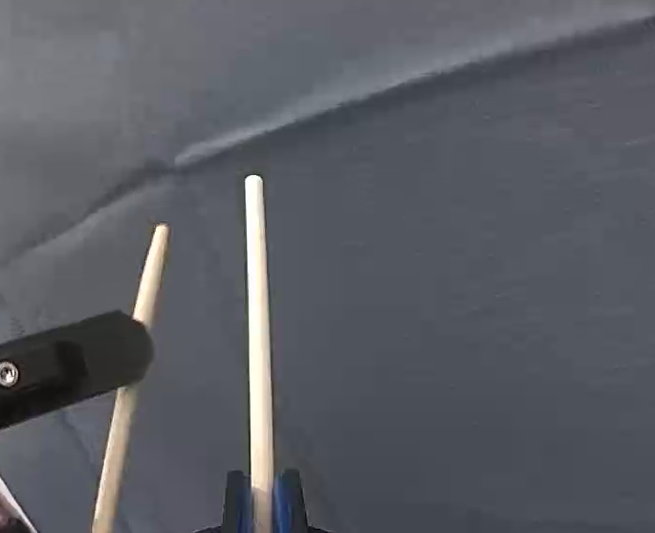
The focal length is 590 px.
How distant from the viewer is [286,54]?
0.715 feet

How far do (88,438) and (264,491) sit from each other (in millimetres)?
308

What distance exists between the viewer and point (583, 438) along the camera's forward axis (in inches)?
9.03

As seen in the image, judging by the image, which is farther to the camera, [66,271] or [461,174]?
[66,271]

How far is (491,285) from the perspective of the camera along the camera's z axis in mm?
222

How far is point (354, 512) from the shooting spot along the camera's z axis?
0.982ft

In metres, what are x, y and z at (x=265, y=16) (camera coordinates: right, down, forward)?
(-0.021, -0.098, 0.215)

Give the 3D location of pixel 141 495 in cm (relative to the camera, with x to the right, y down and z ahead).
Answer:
(-12.8, 15.9, 37.4)

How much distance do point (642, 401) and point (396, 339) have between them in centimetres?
10.9

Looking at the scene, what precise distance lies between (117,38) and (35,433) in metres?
0.316

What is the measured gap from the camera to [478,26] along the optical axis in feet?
0.616

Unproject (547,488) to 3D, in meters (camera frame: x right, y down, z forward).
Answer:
(0.105, 0.098, 0.246)

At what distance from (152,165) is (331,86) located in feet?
0.310

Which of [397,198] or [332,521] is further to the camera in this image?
[332,521]

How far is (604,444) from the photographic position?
0.226 m

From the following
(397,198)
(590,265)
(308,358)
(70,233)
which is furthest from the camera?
(70,233)

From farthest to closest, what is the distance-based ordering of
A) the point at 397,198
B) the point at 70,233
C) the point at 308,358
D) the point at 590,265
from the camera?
the point at 70,233 > the point at 308,358 > the point at 397,198 > the point at 590,265

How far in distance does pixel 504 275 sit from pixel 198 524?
0.888 feet

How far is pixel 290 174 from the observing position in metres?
0.236

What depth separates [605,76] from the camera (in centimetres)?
17.7

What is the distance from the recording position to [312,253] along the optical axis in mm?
247

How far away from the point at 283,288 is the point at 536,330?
11.0 centimetres
